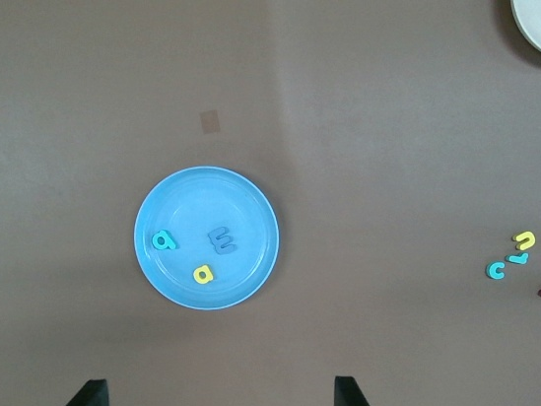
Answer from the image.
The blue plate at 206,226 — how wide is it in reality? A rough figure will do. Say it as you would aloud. Twenty centimetres.
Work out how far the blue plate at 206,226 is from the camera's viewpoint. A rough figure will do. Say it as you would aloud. Fifty-four centimetres.
